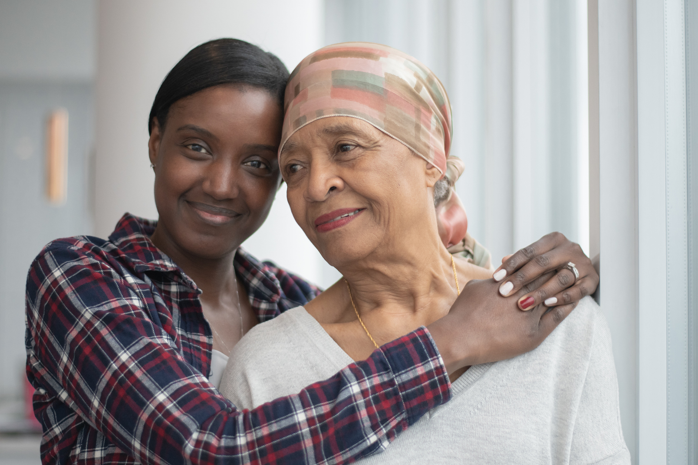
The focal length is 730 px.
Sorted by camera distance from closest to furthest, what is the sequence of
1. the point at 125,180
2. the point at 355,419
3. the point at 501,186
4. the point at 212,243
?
the point at 355,419, the point at 212,243, the point at 501,186, the point at 125,180

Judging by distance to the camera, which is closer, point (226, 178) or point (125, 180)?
point (226, 178)

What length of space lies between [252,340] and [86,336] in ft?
0.88

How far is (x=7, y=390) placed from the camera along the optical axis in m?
5.32

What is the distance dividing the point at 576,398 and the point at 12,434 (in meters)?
3.19

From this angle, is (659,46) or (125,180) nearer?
(659,46)

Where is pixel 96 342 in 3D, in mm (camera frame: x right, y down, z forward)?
(-394, 171, 1150)

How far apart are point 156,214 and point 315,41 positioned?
77cm

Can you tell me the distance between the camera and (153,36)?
7.53 ft

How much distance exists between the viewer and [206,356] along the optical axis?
1406 millimetres

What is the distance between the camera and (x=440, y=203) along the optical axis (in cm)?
131

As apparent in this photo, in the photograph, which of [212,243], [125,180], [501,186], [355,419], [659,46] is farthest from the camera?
[125,180]

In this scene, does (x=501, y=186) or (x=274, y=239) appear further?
(x=274, y=239)

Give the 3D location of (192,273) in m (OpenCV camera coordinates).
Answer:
(-0.33, 0.09, 1.54)

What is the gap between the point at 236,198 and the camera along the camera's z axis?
140 centimetres

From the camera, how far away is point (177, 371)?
1.12 m

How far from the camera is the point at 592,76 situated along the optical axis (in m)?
1.26

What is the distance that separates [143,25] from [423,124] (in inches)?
57.0

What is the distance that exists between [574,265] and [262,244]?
4.44 ft

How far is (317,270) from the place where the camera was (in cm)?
340

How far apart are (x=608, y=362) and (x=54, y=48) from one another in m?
5.29

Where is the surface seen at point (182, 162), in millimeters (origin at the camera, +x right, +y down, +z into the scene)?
(-313, -131, 1380)

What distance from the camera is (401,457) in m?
1.10
